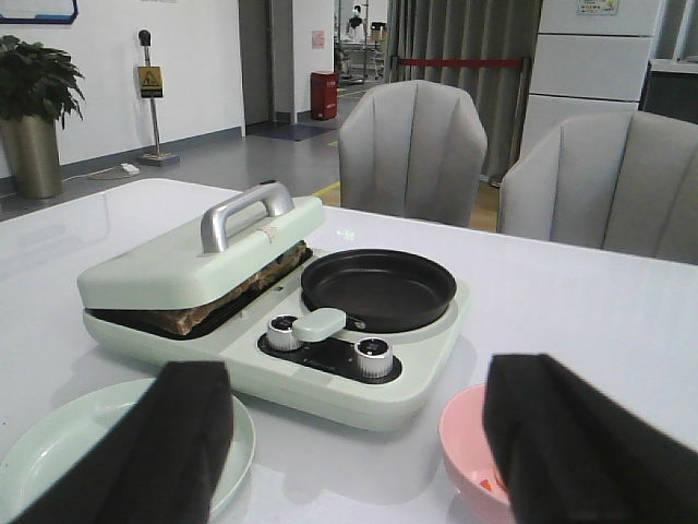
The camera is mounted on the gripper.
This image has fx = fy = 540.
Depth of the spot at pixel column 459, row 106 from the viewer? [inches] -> approximately 68.2 inches
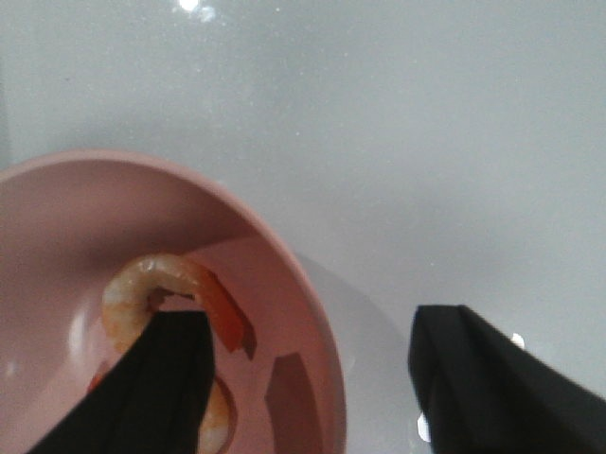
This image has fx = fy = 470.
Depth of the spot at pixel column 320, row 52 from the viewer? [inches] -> approximately 6.9 inches
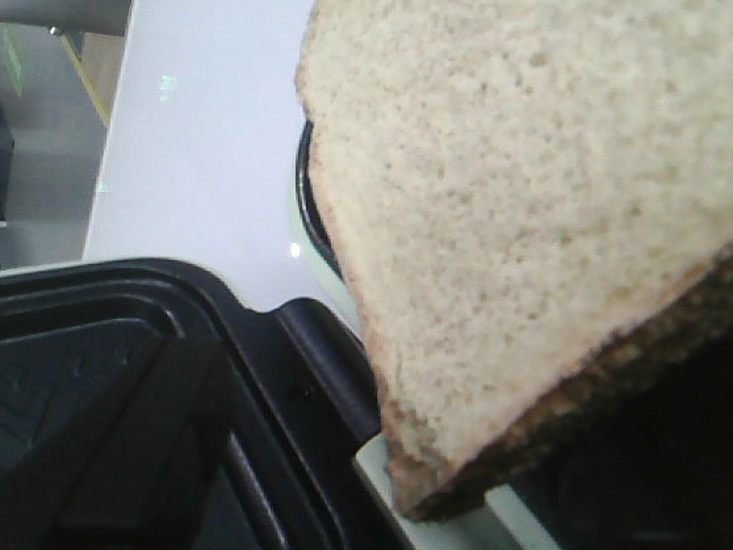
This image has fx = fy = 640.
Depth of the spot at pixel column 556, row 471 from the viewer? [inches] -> approximately 4.4 inches
